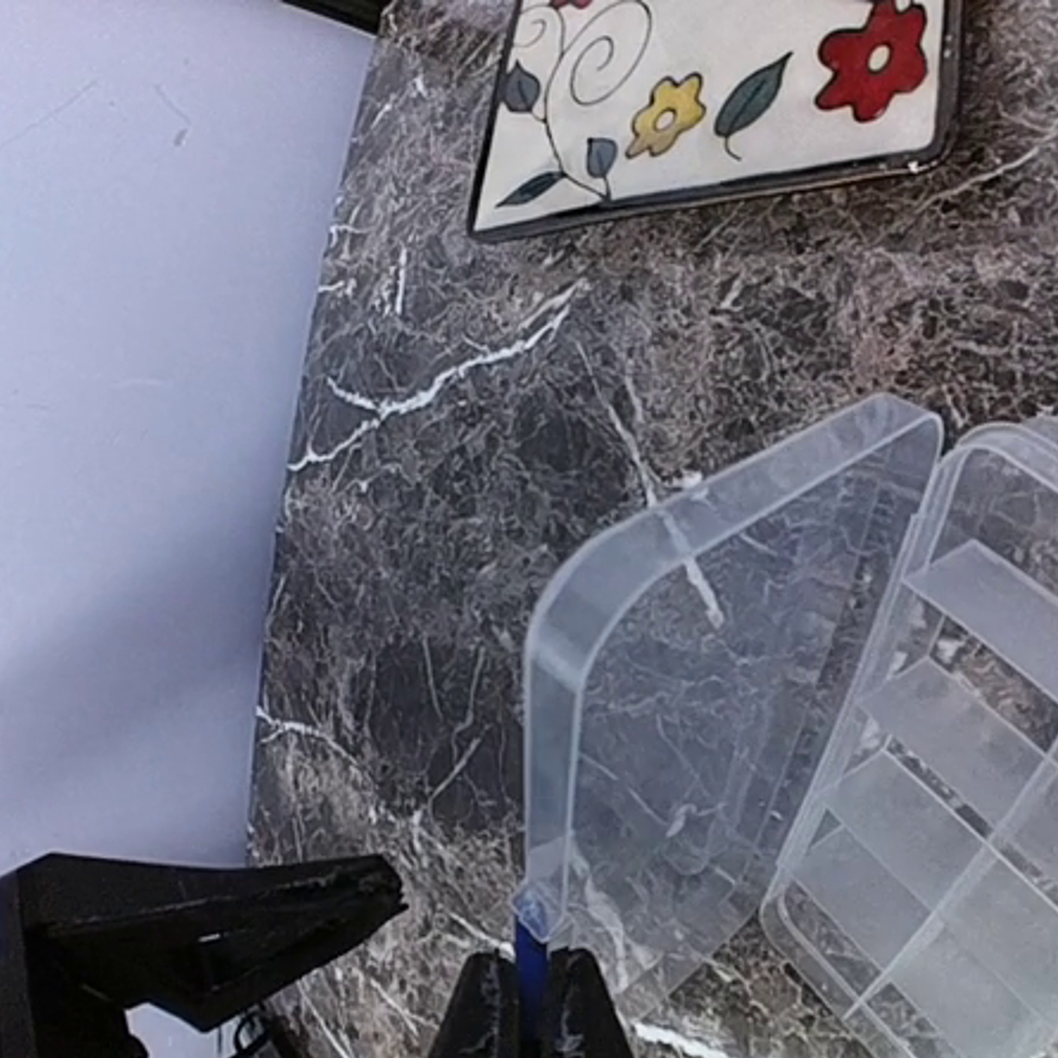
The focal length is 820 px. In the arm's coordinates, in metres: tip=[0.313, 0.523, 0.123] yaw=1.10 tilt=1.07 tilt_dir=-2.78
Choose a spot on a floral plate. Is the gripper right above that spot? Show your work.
Floral plate: at (635, 105)
Going straight down, the gripper lands at: (920, 865)
Gap right in the picture ≈ -0.066 m
Gap up in the picture ≈ 0.233 m
Picture right, in the arm's axes = (cos(yaw), sin(yaw)) = (cos(1.10), sin(1.10)) = (0.454, 0.891)
Picture up, in the arm's axes = (-sin(yaw), cos(yaw)) = (-0.891, 0.454)
Move = gap right · picture right + gap up · picture up = -0.066 · (0.454, 0.891) + 0.233 · (-0.891, 0.454) = (-0.238, 0.047) m
New position = tip + move = (0.313, 0.523) + (-0.238, 0.047) = (0.075, 0.570) m
Length of the move = √((-0.238)² + 0.047²) = 0.243 m
Lined up (within 0.02 m)? 0.243 ≥ 0.02, so no
